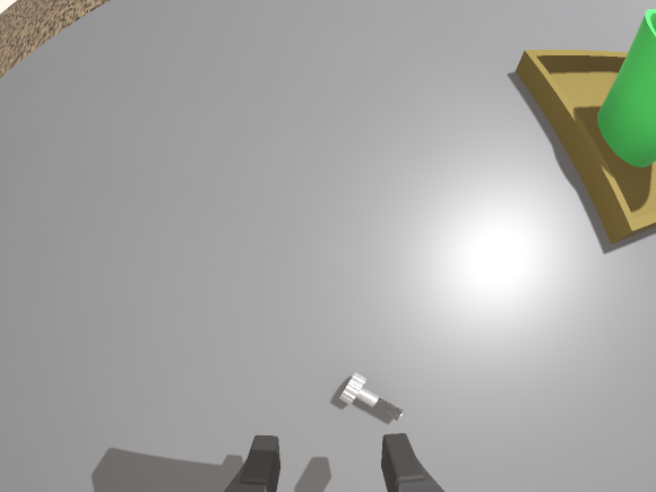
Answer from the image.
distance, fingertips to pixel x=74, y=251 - 17.4 centimetres
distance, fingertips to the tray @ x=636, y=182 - 20.7 centimetres
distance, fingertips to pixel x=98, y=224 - 16.8 centimetres
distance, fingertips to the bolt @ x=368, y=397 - 4.6 centimetres
